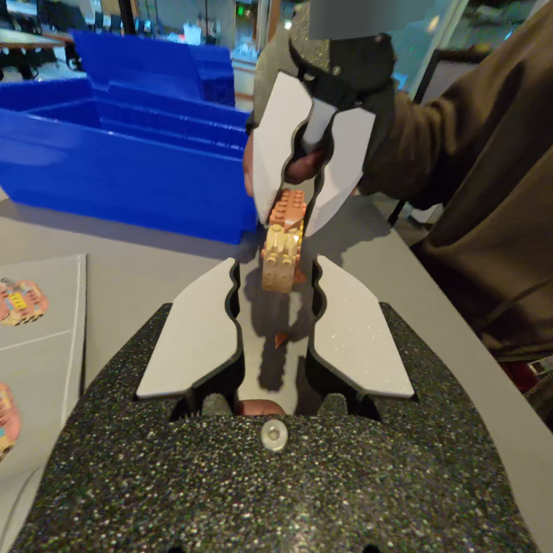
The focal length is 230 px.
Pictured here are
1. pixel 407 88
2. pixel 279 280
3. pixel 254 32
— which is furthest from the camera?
pixel 254 32

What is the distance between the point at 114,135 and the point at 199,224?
0.340 feet

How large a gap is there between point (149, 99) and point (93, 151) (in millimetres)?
209

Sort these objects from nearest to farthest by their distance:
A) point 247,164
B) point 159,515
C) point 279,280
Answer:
1. point 159,515
2. point 279,280
3. point 247,164

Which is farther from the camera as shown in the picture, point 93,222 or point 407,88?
point 407,88

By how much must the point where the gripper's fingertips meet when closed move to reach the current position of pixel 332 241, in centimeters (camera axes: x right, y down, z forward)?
(8.0, -4.0, 18.0)

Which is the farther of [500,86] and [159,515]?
[500,86]

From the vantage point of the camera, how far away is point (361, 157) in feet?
0.49

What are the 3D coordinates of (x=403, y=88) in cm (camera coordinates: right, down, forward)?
(210.7, -312.0, 385.2)

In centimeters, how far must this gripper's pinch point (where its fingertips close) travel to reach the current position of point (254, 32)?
716.3

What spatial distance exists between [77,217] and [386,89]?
1.086 ft

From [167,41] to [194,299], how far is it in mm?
641

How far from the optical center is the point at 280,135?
14.1cm

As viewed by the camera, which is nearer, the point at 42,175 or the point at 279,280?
the point at 279,280

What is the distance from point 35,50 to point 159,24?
4592 millimetres

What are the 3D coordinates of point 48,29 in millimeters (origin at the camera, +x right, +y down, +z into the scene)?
(-3353, -3624, 3409)

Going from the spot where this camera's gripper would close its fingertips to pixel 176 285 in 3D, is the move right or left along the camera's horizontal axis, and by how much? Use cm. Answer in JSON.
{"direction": "left", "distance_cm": 9.6}

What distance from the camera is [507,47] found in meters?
0.26

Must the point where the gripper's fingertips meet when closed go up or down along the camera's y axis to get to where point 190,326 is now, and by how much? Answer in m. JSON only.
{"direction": "down", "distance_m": 0.027}

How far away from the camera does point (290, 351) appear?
0.19 metres

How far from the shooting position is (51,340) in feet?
0.54

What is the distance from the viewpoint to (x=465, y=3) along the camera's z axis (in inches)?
101.94

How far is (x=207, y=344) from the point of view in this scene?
75 millimetres

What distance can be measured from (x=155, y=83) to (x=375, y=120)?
603 millimetres

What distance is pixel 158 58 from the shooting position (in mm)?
490

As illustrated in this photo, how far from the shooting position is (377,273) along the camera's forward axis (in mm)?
289

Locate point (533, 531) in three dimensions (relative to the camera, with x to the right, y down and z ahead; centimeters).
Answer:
(15.1, 14.9, 13.6)
